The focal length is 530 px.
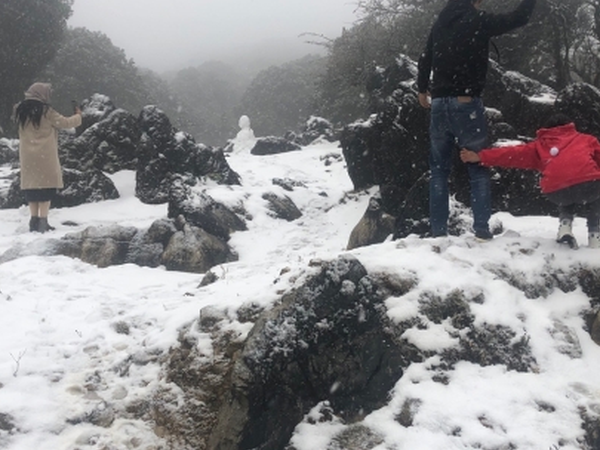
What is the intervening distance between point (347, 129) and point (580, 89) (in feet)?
15.3

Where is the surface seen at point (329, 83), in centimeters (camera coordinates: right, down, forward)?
(121, -556, 2087)

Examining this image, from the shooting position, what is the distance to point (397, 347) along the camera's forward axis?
398 centimetres

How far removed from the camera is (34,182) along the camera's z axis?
875 centimetres

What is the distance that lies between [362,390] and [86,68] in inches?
1157

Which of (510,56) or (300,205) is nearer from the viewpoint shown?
(300,205)

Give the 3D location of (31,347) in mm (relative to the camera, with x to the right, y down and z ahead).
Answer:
(-2161, 995, 4514)

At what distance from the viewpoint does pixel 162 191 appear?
1035 centimetres

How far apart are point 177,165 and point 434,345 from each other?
790 centimetres

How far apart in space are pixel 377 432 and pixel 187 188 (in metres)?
6.49

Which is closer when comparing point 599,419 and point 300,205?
point 599,419

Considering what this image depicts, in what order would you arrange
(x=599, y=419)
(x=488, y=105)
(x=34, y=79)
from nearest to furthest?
(x=599, y=419)
(x=488, y=105)
(x=34, y=79)

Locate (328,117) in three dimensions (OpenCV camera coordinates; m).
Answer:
(1.24, -4.56, 22.53)

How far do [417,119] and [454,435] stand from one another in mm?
5272

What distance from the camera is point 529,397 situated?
3.52 metres

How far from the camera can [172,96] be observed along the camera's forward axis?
3634cm

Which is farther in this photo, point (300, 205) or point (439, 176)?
point (300, 205)

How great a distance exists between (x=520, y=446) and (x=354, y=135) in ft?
24.9

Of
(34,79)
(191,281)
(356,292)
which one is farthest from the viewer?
(34,79)

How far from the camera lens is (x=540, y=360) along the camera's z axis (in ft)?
12.4

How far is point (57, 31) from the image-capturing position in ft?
70.7

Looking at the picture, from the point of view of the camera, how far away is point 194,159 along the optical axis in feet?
35.8

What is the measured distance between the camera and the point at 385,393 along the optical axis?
379 cm
